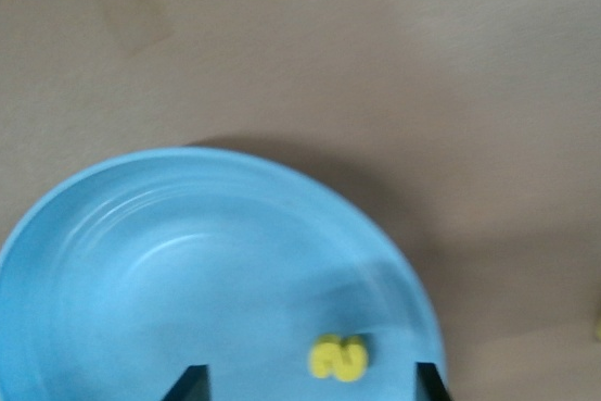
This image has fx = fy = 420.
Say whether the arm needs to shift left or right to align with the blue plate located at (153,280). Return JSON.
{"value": "left"}
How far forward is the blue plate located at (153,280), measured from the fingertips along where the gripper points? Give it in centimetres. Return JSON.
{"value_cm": 2.8}
